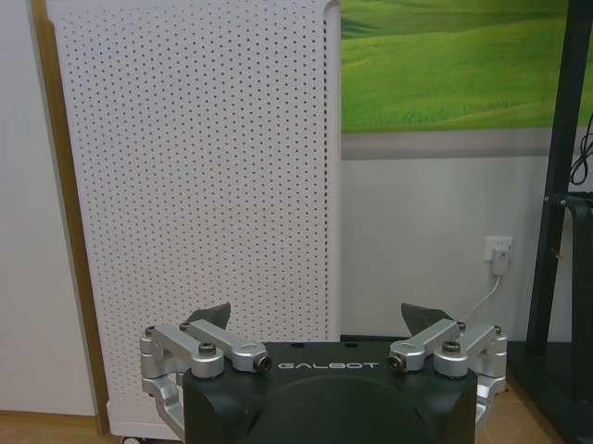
- What distance separates the spot at pixel [323, 50] from the camera (millimeters)? No need to be exact. Don't use digits.
- six hundred forty-four millimetres
- How far away does the spot at pixel [438, 105] sit from the point where this was shot (millimeters)? No need to be exact. Don't use digits.
- one thousand one hundred sixteen millimetres
- Less than 2600 millimetres between the lens and the spot at pixel [543, 98]? Return a boolean.
- true
- Tell me which of the spot at pixel [375, 172] and the spot at pixel [216, 21] sits nearer to the lens.
- the spot at pixel [216, 21]
- Quick one: depth of the spot at pixel [293, 215] (millimeters)? No need to be exact. Don't use digits.
- seven hundred twelve millimetres
- Is the gap between the camera and the spot at pixel [303, 45] smaller than 1000 millimetres? Return a boolean.
- true
